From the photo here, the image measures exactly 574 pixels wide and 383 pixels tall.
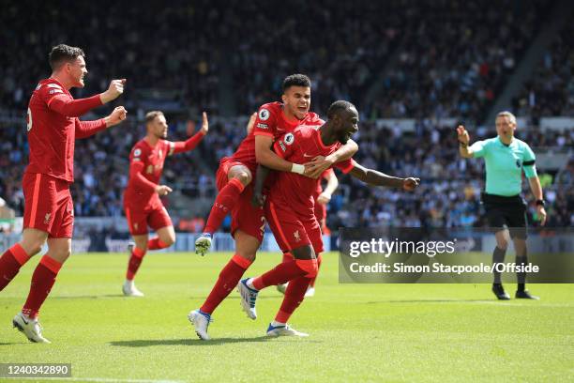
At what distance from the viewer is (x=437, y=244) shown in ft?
104

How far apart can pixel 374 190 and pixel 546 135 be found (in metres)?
7.17

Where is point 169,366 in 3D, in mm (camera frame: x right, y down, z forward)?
(-841, 1249, 13430)

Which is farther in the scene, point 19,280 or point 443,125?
point 443,125

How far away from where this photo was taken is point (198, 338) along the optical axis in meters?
17.1

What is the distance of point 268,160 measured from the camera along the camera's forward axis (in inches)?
672

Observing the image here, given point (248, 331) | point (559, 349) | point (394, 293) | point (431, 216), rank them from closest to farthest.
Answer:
point (559, 349)
point (248, 331)
point (394, 293)
point (431, 216)

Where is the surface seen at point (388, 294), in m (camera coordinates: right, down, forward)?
(1.56, 1.58, 28.87)

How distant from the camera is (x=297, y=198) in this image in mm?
17422

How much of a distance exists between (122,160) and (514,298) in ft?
170

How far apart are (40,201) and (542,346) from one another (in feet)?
14.8

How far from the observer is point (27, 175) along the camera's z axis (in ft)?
54.8

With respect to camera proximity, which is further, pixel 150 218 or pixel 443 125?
pixel 443 125

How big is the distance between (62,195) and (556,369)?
17.6 ft

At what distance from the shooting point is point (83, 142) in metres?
78.1

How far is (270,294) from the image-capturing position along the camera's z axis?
1143 inches

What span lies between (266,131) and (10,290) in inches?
512

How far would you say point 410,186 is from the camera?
17797 millimetres

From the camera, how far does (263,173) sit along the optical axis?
56.7ft

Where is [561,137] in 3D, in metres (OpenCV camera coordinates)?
(10.71, -2.11, 73.44)

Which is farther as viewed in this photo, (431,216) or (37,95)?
(431,216)

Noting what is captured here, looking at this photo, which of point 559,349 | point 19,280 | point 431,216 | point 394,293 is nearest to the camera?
point 559,349

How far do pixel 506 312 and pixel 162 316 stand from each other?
408cm
